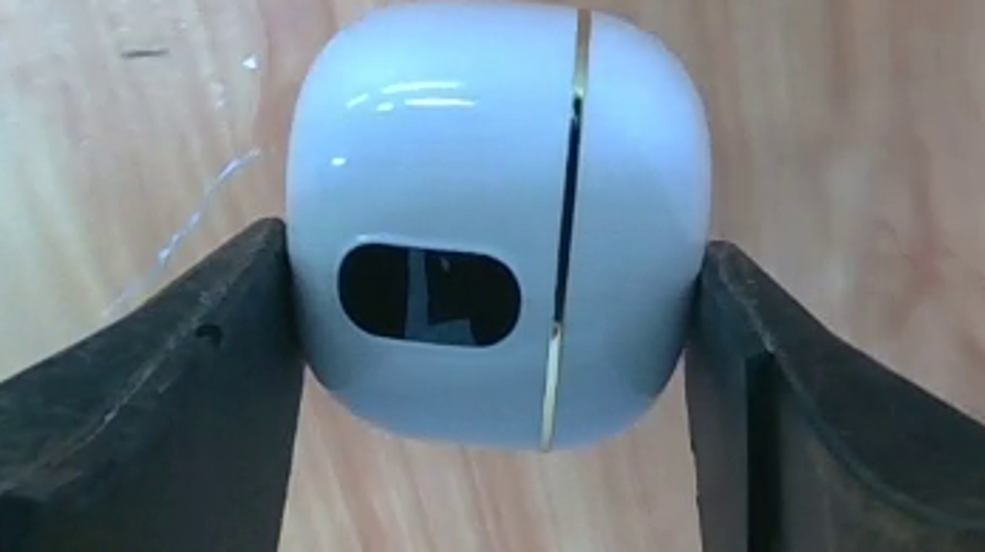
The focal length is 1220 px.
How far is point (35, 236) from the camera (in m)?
0.212
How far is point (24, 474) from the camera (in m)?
0.078
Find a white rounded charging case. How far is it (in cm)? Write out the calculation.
Position in the image: (499, 259)
Edge pixels: (287, 212), (705, 237)
Size in the image = √((705 - 287)² + (237 - 212)²) = 419 px
Physical size ≈ 4.2 cm
Depth = focal length × physical size / size in the image = 1220 × 4.2 / 419 = 12.2 cm
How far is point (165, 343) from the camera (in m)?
0.108
